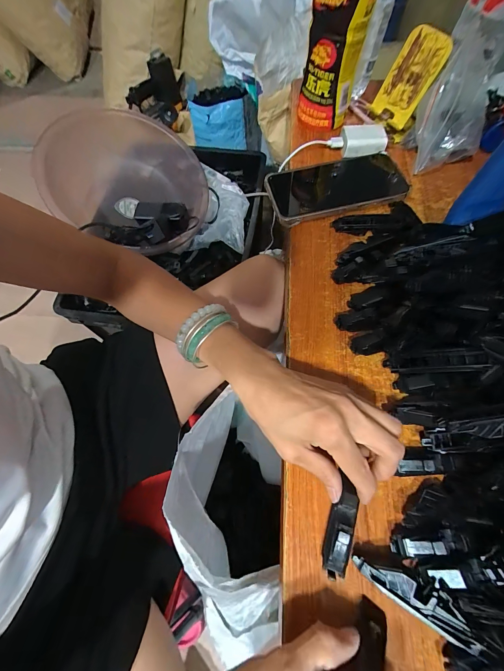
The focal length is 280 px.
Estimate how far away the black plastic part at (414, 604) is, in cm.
18.7
